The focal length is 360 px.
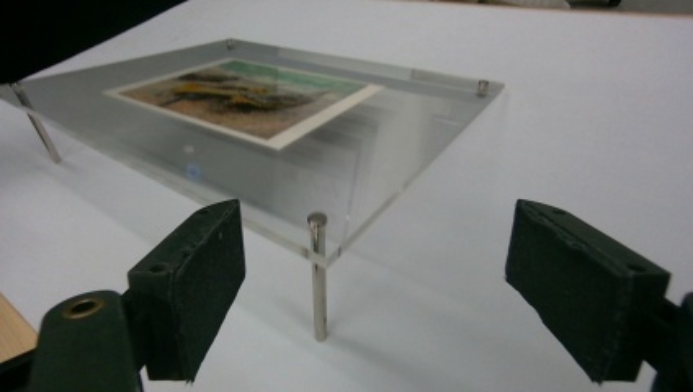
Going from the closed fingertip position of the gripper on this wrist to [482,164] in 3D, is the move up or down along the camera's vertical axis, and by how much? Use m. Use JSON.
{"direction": "up", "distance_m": 0.028}

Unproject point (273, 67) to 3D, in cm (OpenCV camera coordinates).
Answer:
(-6.7, -11.9, 32.9)

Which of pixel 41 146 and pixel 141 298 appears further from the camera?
pixel 41 146

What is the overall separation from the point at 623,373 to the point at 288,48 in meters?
0.410

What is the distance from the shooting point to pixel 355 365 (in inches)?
6.30

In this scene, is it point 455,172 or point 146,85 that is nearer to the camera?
point 455,172

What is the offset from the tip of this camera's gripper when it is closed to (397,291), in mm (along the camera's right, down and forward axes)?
(18, 43, 69)

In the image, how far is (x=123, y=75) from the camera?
1.017ft

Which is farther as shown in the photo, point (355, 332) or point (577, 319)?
point (355, 332)

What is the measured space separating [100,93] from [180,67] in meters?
0.075

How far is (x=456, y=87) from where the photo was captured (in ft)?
0.975

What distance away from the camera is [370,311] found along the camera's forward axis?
0.579 ft

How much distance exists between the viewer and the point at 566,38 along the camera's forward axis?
1.114ft

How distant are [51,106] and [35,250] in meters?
0.104

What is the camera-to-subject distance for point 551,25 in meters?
0.363

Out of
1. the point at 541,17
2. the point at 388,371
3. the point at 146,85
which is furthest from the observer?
the point at 541,17

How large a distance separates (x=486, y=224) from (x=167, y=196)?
0.219m

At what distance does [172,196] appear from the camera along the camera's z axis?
0.848ft

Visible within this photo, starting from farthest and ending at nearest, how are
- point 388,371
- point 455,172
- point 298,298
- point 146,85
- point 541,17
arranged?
1. point 541,17
2. point 146,85
3. point 455,172
4. point 298,298
5. point 388,371

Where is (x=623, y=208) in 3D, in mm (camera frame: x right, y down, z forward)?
(155, 7, 196)

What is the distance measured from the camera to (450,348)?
0.159 m

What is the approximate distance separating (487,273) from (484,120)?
0.443 feet

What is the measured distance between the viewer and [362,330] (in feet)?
0.560

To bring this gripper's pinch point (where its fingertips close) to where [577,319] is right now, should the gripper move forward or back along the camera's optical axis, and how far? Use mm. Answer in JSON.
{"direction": "back", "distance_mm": 36}

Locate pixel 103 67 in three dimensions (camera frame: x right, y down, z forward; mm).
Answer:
(-225, -119, 328)

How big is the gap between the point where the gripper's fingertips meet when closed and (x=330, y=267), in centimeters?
9.3

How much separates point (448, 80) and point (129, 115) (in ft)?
0.819
